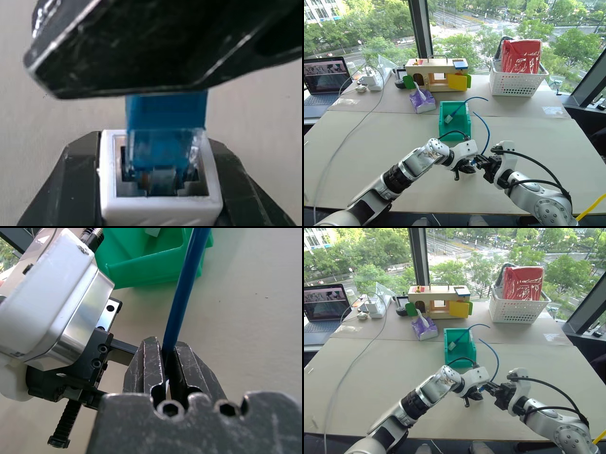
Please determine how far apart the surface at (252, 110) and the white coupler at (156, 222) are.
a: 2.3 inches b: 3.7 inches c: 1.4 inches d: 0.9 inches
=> a
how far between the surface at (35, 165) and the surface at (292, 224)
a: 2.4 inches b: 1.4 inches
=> a
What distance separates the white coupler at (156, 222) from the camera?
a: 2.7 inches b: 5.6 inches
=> a
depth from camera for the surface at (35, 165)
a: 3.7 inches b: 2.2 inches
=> a
